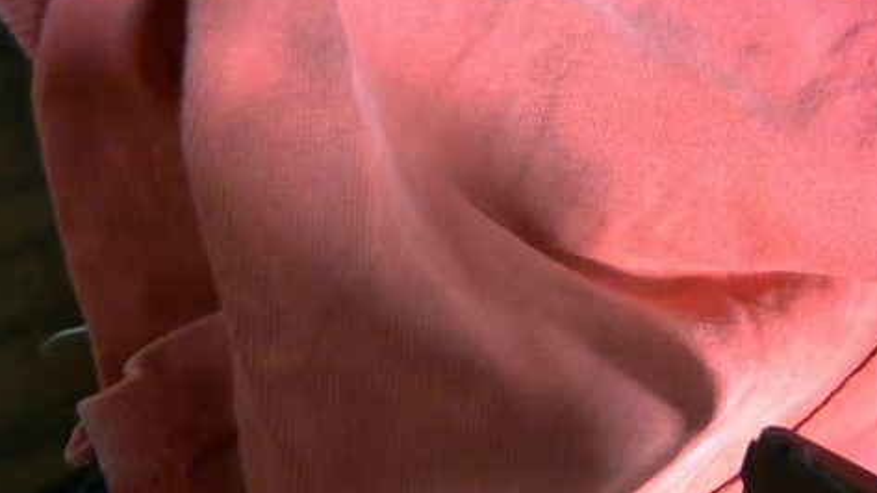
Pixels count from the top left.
<question>What's the left-right, up-down, front-back correction to get the jaws on the ribbed coral cloth at [553, 195]? Use centimetres.</question>
<answer>right: 1.6, then up: 3.4, then forward: 2.9</answer>
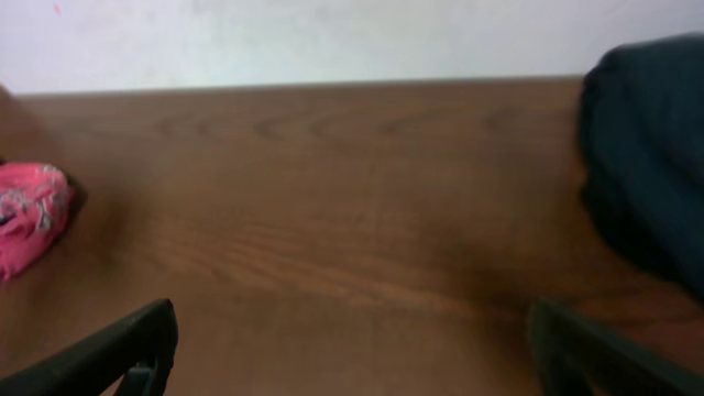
<question>What's the left-right, up-down, front-back correction to get the jaws on the navy garment at [641, 114]? Use centimetres.</question>
<answer>right: 24.3, then up: 1.1, then forward: 22.7</answer>
